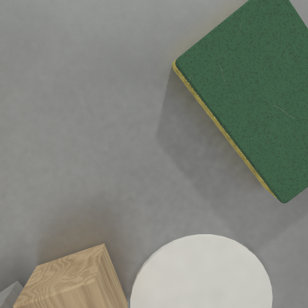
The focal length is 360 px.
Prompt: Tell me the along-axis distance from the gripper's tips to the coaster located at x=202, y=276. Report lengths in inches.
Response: About 4.4 in along the axis.

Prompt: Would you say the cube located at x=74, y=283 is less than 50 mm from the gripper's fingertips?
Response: no

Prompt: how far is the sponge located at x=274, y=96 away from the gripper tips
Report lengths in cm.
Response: The sponge located at x=274, y=96 is 13.3 cm away.

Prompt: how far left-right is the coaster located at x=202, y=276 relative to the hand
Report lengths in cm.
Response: Roughly 3.1 cm to the right for the coaster located at x=202, y=276.

